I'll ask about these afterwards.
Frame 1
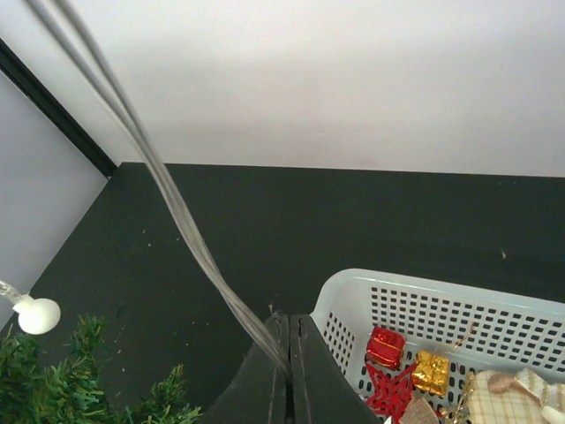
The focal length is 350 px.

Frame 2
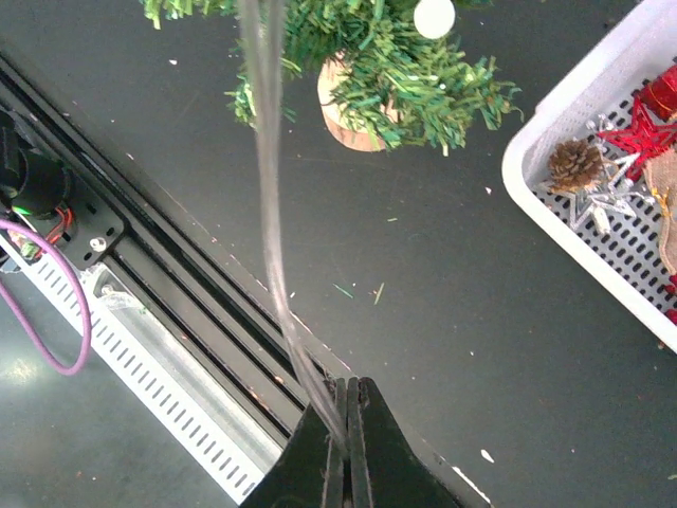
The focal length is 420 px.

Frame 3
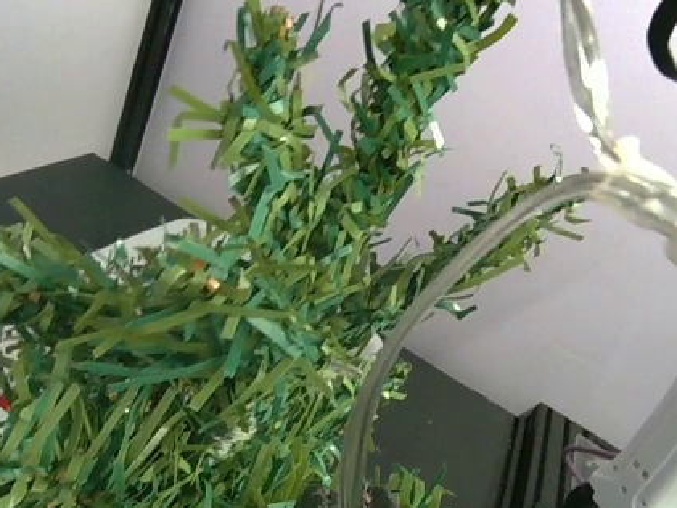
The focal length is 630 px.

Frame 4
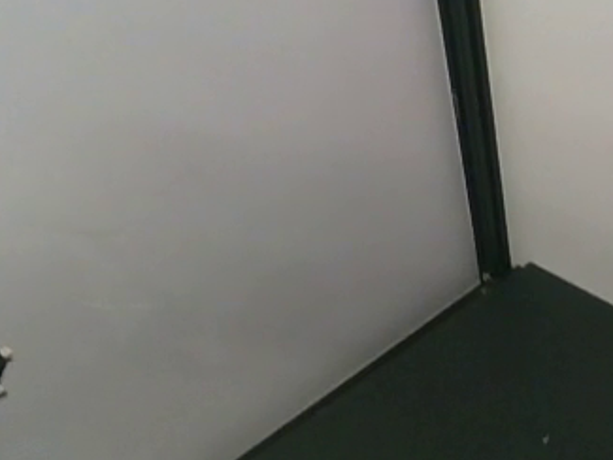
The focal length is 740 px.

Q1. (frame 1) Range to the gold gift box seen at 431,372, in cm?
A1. 35.9 cm

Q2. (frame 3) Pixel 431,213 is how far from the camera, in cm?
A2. 86.0 cm

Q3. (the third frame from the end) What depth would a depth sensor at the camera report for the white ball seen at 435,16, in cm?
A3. 15.5 cm

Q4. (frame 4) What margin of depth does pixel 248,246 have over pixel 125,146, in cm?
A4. 9.8 cm

